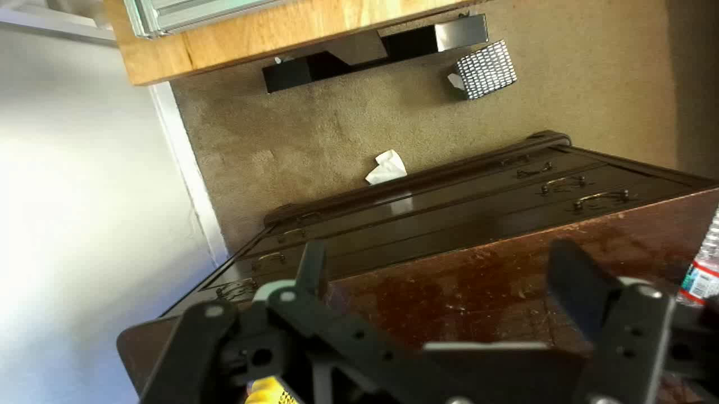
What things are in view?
Dresser, carpet, crumpled tissue, patterned box, plastic bottle, wooden surface, gripper
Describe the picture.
A black gripper hovers over a dark wooden dresser with metal handles, with a beige carpet beyond it holding a crumpled white tissue and a small patterned box.
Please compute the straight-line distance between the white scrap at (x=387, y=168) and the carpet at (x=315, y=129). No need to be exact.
I get 26 centimetres.
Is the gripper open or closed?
Open
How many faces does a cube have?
Six
